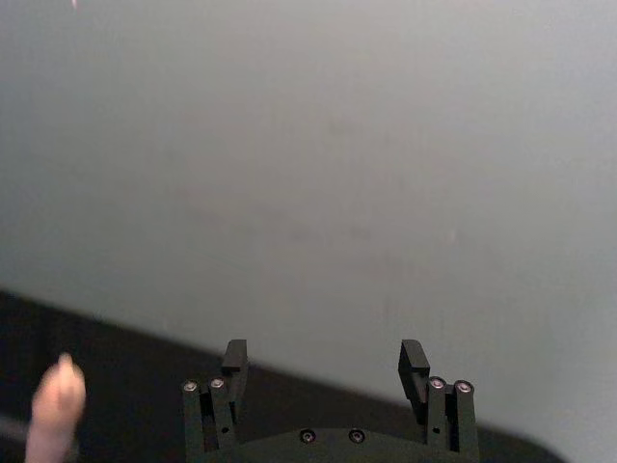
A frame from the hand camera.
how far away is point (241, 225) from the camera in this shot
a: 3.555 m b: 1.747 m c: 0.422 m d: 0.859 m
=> c
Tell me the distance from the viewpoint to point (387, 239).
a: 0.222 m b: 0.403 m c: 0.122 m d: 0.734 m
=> b
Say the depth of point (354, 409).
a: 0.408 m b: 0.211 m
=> a
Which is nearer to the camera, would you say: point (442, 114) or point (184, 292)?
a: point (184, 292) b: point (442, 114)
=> b
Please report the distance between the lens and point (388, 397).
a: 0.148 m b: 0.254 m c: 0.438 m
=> c
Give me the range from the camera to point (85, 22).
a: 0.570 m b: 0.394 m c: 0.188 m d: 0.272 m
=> b
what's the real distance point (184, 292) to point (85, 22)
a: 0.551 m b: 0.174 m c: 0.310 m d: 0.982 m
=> c
